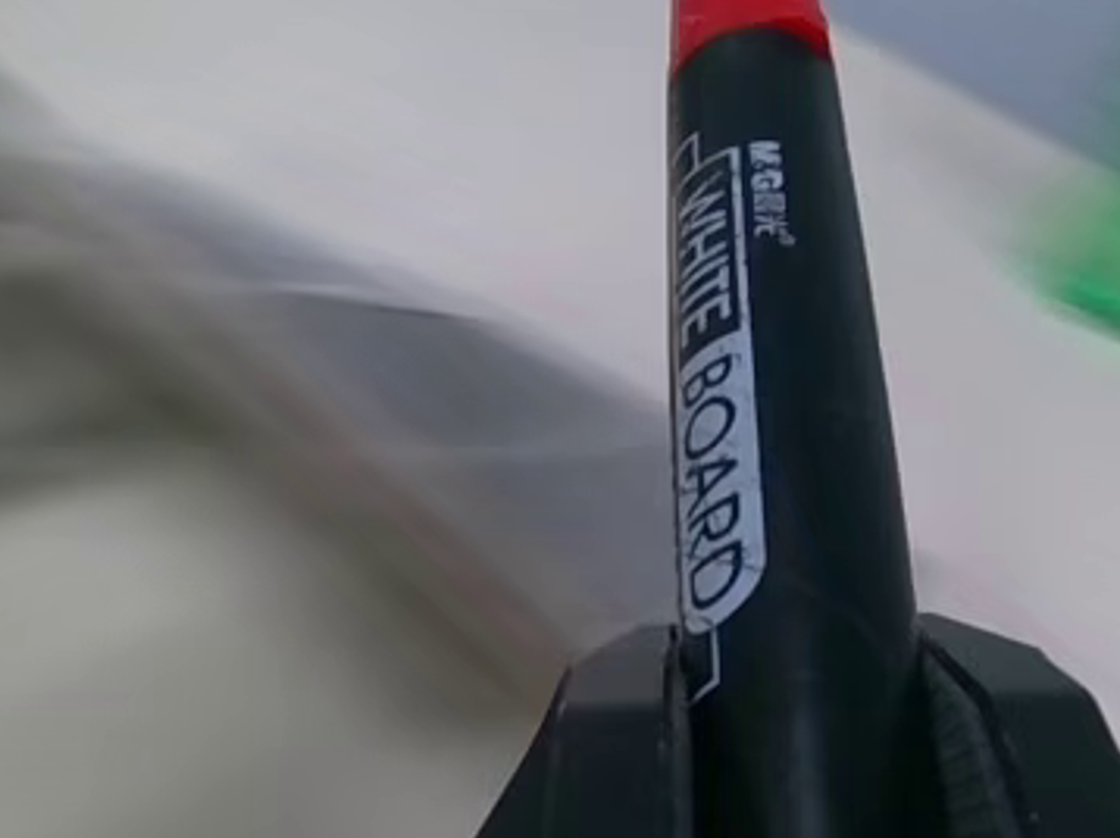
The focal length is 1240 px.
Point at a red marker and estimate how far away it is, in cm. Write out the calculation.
Pixel: (774, 523)
Opposite edges: (675, 475), (897, 459)
Apparent span = sqrt((897 - 675)^2 + (475 - 459)^2) = 223 px
Physical span: about 1.8 cm
Depth = focal length * physical span / apparent span = 1240 * 1.8 / 223 = 10.0 cm
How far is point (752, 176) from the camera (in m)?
0.11
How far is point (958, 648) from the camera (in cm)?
8.7
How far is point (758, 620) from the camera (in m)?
0.09
